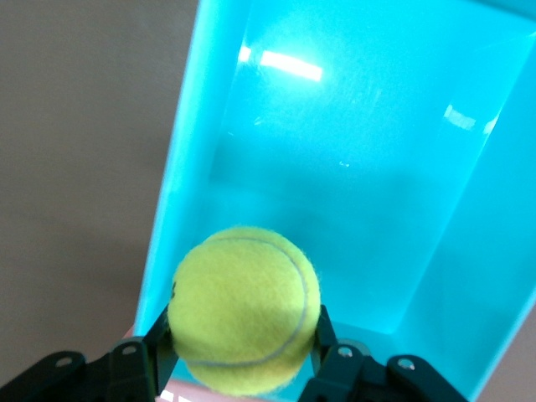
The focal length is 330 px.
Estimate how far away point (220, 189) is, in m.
0.28
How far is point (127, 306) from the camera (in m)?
0.31
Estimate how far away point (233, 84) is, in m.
0.26
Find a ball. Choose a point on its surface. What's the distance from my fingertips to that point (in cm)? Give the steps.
Where the fingertips would meet: at (248, 320), depth ≈ 16.4 cm
Ball: at (244, 311), depth ≈ 12.6 cm
Forward = object depth - fingertip depth = 12.6 - 16.4 = -3.8 cm
Right of the fingertips ≈ 0.1 cm
Down from the fingertips ≈ -1.8 cm
Distance = sqrt(forward^2 + right^2 + down^2) = sqrt((-3.8)^2 + 0.1^2 + (-1.8)^2) = 4.2 cm
